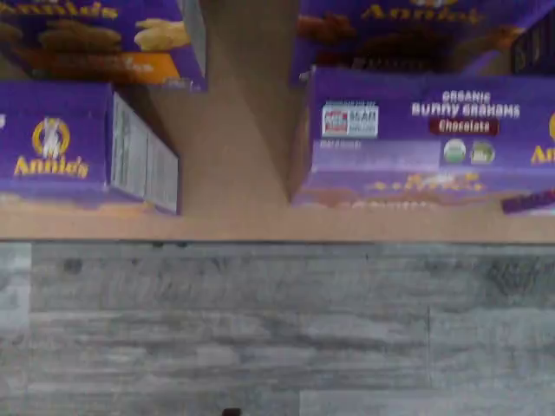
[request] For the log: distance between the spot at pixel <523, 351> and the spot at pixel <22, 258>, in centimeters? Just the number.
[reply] 47.8
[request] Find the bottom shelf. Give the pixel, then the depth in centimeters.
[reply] <242, 130>, 43.3 centimeters
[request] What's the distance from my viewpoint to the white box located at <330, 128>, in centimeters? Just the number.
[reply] Not in view.
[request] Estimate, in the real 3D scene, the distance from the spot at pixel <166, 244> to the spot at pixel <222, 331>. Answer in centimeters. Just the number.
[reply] 9.7
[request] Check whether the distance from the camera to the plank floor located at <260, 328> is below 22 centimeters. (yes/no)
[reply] No.
